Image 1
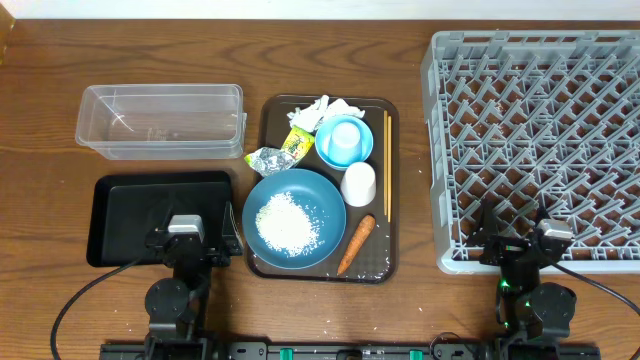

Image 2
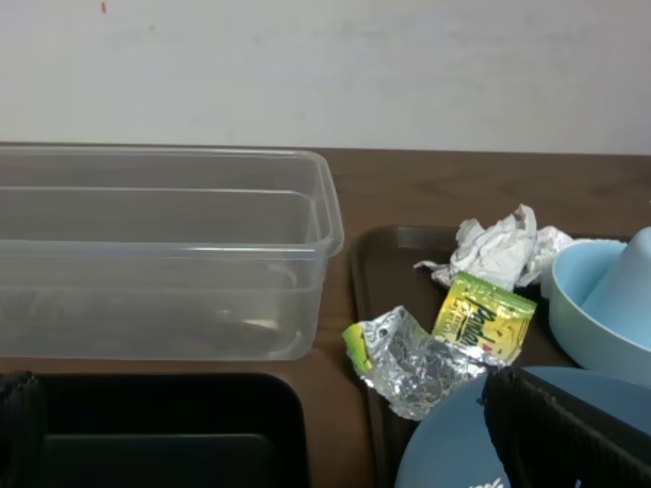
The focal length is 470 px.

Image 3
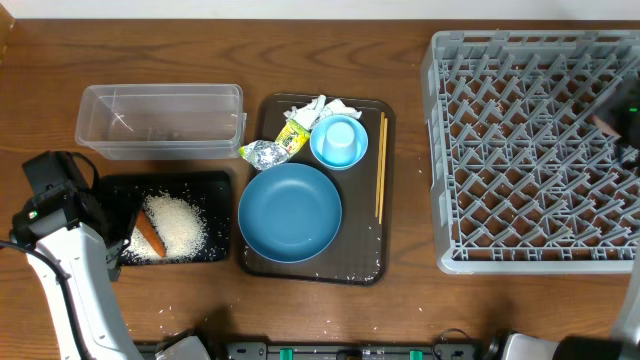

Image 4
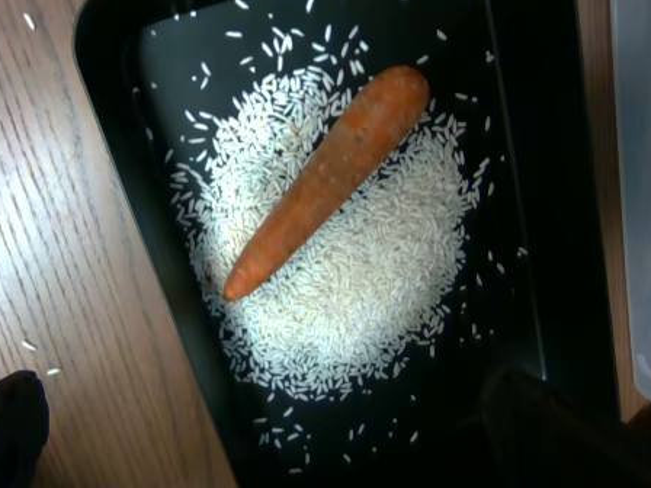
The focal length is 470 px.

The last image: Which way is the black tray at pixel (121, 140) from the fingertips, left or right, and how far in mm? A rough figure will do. Left by 56 millimetres
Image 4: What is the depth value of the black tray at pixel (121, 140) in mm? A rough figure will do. ~191 millimetres
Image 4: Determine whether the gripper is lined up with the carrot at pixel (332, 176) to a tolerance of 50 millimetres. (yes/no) Yes
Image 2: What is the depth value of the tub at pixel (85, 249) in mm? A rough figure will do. ~259 millimetres
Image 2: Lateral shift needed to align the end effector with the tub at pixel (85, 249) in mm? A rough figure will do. Left by 97 millimetres
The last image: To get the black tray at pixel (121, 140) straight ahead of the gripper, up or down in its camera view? Up
